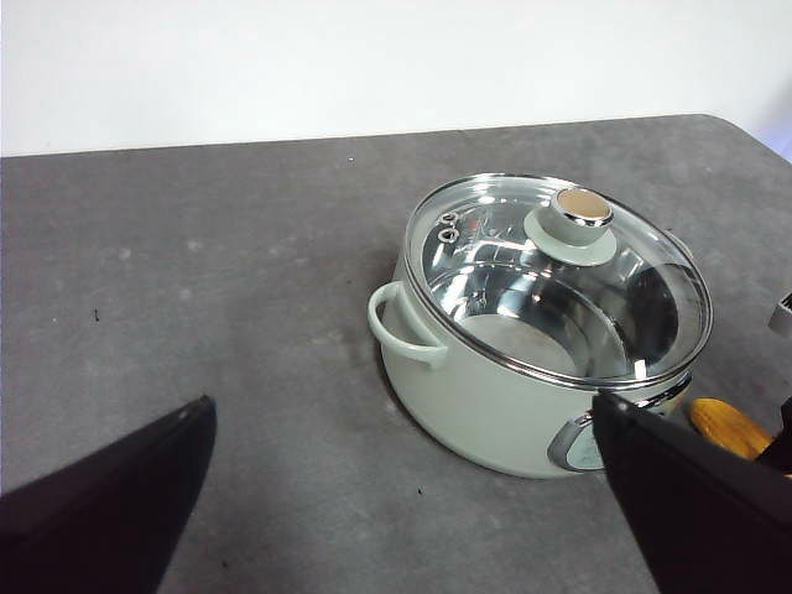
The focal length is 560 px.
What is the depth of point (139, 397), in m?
0.46
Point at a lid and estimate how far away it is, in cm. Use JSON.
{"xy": [562, 285], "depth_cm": 52.1}
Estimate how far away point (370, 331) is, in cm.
54.7
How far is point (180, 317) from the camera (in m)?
0.53
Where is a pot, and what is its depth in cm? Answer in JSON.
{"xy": [535, 297], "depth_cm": 53.6}
